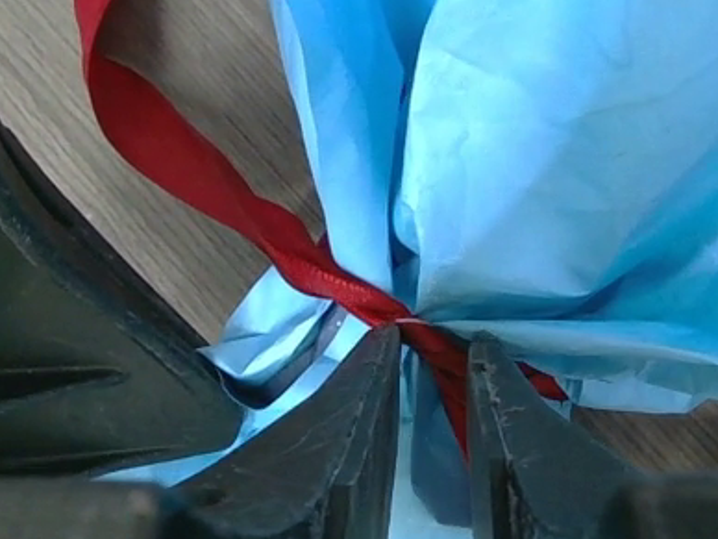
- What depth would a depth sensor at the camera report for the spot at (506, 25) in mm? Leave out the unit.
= 114
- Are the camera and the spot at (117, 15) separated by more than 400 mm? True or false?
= False
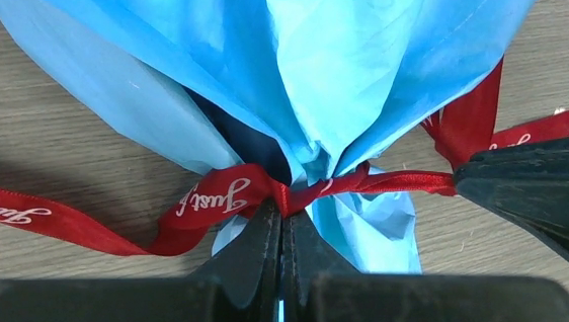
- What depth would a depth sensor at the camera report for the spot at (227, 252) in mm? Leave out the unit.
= 98
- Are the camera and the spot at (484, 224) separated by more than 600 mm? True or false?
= False
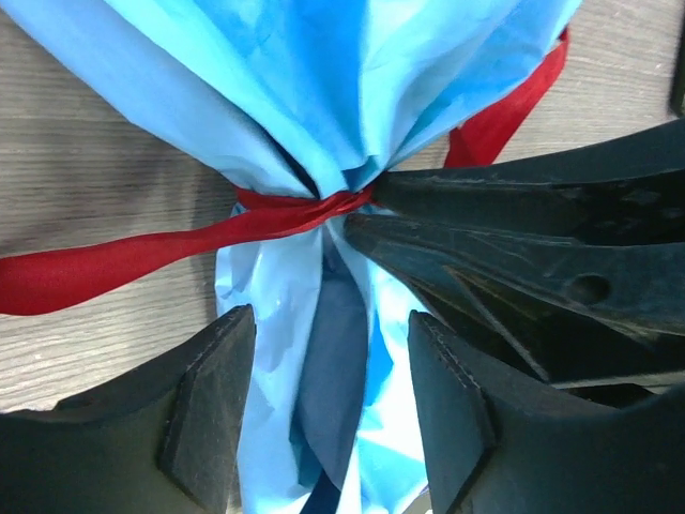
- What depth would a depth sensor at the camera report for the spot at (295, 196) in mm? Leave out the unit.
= 146
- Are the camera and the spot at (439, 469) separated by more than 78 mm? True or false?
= True
